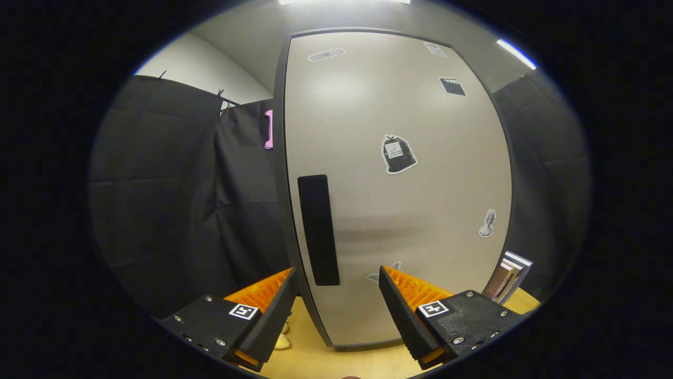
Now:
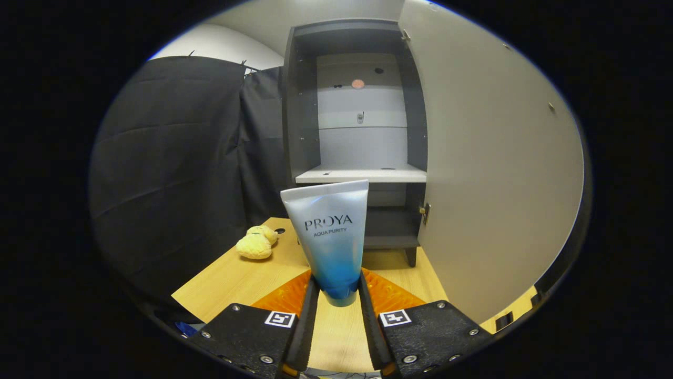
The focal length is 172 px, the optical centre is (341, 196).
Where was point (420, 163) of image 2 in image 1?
hidden
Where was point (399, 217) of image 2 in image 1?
hidden
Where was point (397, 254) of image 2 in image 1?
hidden
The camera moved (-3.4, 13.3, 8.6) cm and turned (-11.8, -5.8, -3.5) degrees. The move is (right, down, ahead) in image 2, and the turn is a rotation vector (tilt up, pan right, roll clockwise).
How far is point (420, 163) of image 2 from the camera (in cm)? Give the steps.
In image 1: hidden, so can't triangulate
Estimated depth ≈ 46.6 cm
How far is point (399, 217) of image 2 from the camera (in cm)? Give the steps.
In image 1: hidden, so can't triangulate
Estimated depth ≈ 55.9 cm
